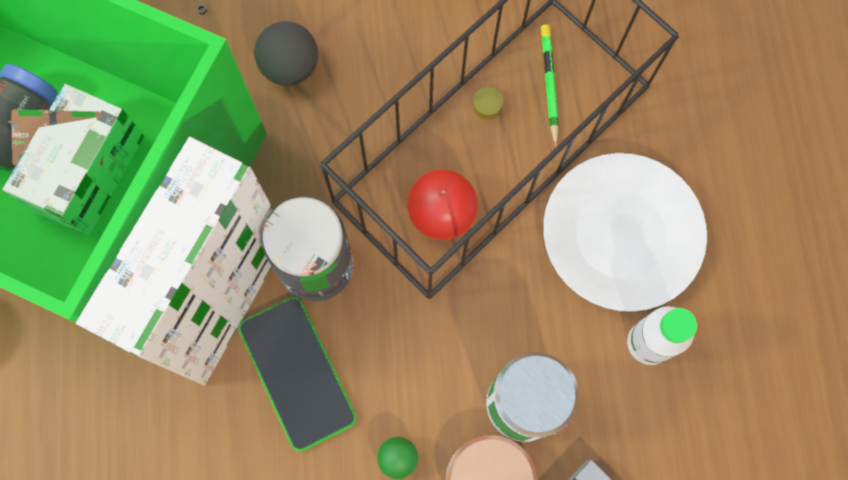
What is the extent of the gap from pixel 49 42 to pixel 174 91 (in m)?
0.16

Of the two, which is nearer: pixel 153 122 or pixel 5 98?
pixel 5 98

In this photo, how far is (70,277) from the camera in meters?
0.94

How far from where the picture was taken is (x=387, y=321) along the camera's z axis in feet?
3.08

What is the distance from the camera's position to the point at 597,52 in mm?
1014

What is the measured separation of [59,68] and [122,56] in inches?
4.96

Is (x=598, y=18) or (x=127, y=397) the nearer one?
(x=127, y=397)

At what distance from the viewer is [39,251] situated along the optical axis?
95.2cm

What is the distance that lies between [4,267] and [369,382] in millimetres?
391

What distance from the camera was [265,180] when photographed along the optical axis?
3.200 feet

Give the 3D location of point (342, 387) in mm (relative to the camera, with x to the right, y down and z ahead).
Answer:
(-80, 145, 915)

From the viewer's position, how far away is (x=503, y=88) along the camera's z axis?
1.00m

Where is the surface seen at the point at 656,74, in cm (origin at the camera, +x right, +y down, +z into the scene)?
(25.2, -18.0, 100.8)

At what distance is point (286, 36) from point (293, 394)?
360 millimetres

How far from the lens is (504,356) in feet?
3.06

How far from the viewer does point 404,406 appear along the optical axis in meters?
0.92

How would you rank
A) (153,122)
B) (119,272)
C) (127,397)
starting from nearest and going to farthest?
(119,272), (127,397), (153,122)
